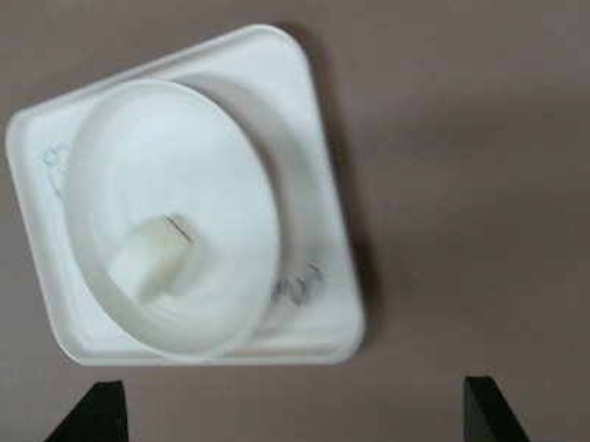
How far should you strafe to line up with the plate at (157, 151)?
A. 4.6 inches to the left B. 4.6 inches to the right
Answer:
A
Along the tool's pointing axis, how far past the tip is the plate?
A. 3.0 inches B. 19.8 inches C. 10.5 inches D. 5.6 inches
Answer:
C
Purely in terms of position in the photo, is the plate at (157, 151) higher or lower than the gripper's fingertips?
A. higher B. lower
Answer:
A
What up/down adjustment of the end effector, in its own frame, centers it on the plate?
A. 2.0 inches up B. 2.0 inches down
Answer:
A
